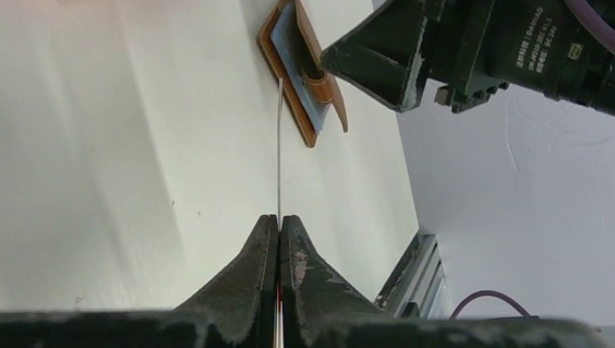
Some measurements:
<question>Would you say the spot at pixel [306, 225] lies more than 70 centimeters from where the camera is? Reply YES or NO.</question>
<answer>NO</answer>
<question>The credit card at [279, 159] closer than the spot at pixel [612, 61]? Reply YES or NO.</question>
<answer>NO</answer>
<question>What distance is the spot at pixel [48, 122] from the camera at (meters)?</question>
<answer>About 0.182 meters from the camera.</answer>
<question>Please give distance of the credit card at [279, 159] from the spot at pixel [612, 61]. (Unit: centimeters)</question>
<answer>Just about 20.9 centimeters.</answer>
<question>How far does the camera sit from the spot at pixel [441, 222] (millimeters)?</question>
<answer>I'd estimate 754 millimeters.</answer>
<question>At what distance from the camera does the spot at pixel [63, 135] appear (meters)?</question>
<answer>Maybe 0.188 meters.</answer>
